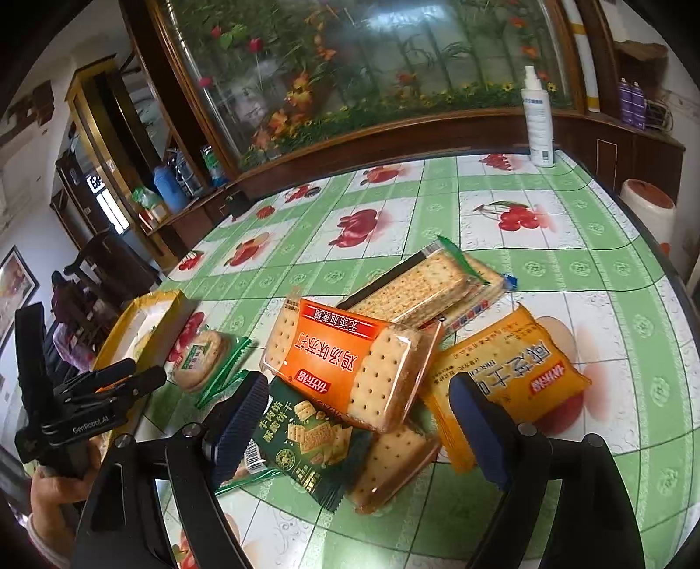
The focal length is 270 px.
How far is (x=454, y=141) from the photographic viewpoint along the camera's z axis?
924 millimetres

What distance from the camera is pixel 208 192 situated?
4.436 feet

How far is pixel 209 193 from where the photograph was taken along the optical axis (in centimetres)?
134.5

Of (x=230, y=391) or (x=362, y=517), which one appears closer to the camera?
(x=362, y=517)

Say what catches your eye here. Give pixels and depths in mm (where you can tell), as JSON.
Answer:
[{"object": "long cracker pack", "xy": [420, 285], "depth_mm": 165}, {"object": "seated person", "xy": [65, 307]}, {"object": "white spray bottle", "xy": [539, 120], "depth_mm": 265}, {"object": "dark green packet", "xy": [302, 442], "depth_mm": 136}, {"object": "yellow packet", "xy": [507, 377], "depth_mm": 131}, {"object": "orange cracker pack", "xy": [345, 361], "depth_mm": 143}]

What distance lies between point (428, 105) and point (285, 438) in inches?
47.42

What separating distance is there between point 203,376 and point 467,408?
0.226 meters

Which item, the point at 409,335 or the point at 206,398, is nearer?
the point at 409,335

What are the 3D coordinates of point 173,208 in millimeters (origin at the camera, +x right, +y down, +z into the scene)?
(-1226, -617, 1413)

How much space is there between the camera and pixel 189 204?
4.520 ft

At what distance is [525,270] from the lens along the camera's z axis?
20.2cm

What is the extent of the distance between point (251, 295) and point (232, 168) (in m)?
1.339

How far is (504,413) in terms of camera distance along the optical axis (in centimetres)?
7.6

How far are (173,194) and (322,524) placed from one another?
6.209 ft

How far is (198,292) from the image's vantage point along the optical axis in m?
0.388

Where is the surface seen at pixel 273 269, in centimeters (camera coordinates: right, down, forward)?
(-11.0, -4.1, 34.2)

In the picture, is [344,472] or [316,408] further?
[316,408]

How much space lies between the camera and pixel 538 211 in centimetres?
25.0
